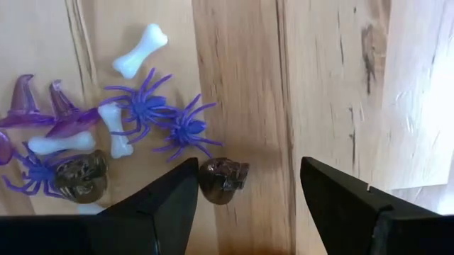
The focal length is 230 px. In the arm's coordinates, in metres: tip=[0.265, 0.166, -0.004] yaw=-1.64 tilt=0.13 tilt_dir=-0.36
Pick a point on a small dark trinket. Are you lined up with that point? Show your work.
Small dark trinket: at (223, 173)
Going straight down, the gripper lands at: (252, 162)
Offset right in the picture ~ -0.015 m
Offset up in the picture ~ -0.001 m
Picture right, in the arm's axes = (cos(yaw), sin(yaw)) = (cos(-1.64), sin(-1.64)) = (-0.069, -0.998)
Picture up, in the arm's axes = (-sin(yaw), cos(yaw)) = (0.998, -0.069)
Move = offset right * picture right + offset up * picture up = -0.015 * (-0.069, -0.998) + (-0.001) * (0.998, -0.069) = (0.000, 0.015) m
New position = tip + move = (0.265, 0.166) + (0.000, 0.015) = (0.265, 0.181) m
Length of the move = sqrt(0.000**2 + 0.015**2) = 0.015 m
Lined up (within 0.02 m)? 0.015 < 0.02, so yes
